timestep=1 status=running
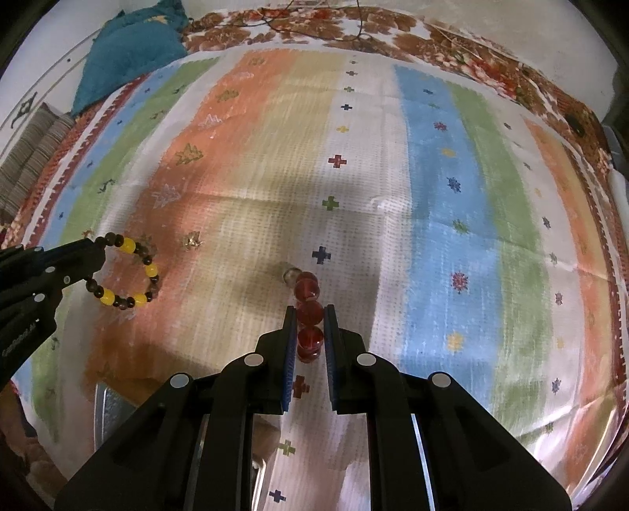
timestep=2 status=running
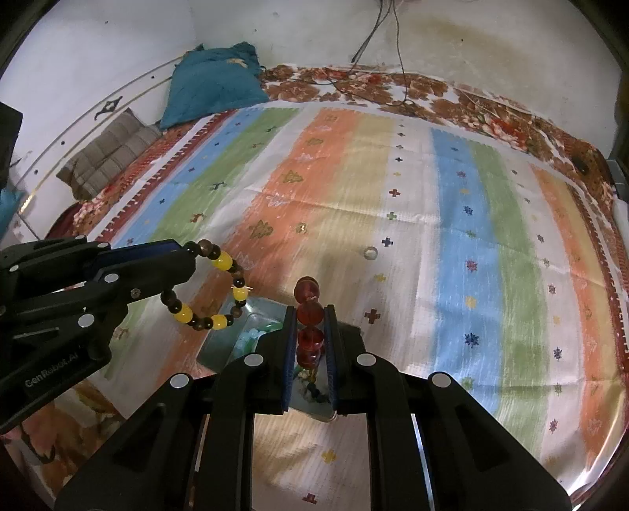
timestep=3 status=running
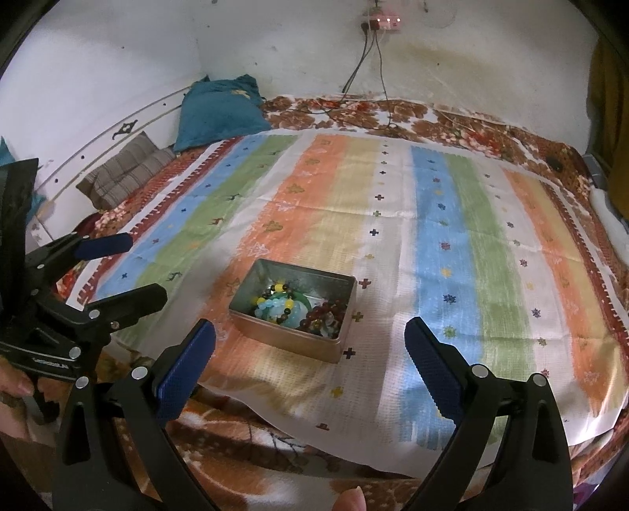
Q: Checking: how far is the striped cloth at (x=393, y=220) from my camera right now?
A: Roughly 0.445 metres
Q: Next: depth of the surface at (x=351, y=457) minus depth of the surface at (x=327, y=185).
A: Roughly -0.390 metres
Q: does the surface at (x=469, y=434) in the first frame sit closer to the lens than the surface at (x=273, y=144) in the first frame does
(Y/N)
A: Y
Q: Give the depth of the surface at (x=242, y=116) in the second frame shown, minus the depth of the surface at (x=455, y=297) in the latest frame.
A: 0.317 metres
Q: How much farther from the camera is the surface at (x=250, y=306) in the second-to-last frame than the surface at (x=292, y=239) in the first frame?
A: 0.037 metres
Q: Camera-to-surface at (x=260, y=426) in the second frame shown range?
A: Roughly 0.208 metres
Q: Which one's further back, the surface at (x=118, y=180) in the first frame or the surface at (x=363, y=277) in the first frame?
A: The surface at (x=118, y=180) in the first frame
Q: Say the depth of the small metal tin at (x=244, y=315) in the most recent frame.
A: Roughly 0.265 metres
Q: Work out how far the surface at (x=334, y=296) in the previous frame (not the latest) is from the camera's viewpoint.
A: Roughly 0.299 metres
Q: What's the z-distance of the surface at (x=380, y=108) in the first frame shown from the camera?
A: Roughly 0.292 metres
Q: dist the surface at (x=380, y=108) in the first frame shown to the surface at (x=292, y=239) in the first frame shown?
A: Roughly 0.241 metres
